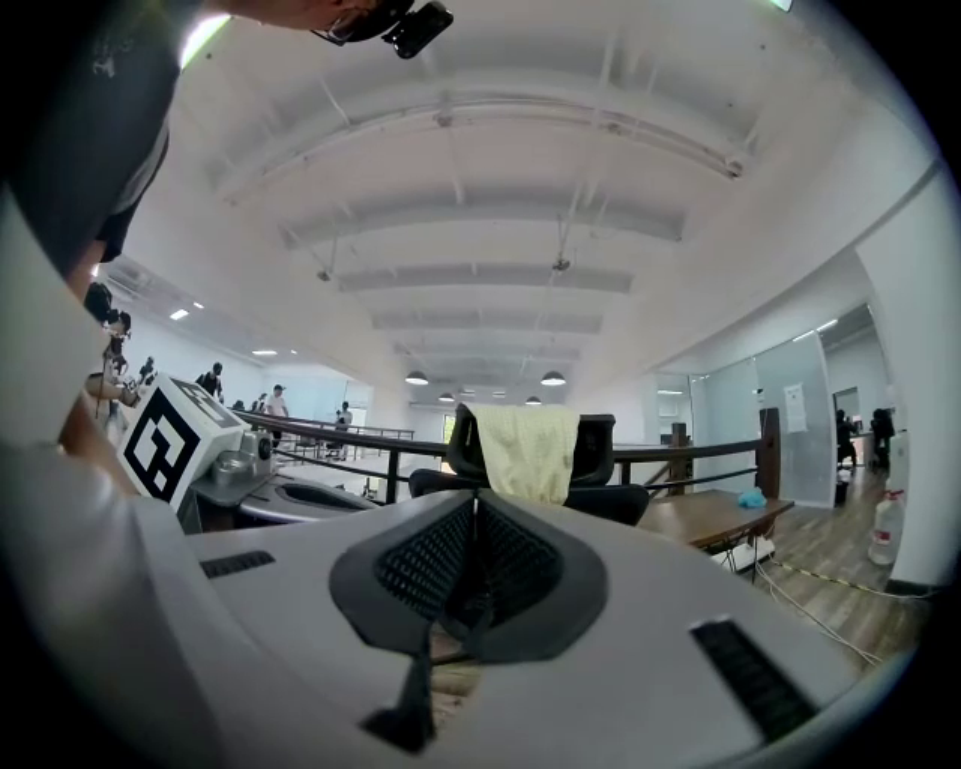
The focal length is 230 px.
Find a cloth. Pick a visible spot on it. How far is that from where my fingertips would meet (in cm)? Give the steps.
Where the fingertips would meet: at (467, 487), depth ≈ 10.7 cm
Cloth: at (529, 445), depth ≈ 29.2 cm
Ahead = object depth − fingertip depth = 29.2 − 10.7 = 18.5 cm
Right of the fingertips ≈ 7.0 cm
Down from the fingertips ≈ 3.2 cm
Total distance = √(ahead² + right² + down²) = √(18.5² + 7.0² + 3.2²) = 20.0 cm
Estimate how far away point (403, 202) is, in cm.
232.2
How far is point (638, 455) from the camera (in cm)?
119.8
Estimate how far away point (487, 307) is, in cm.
437.3
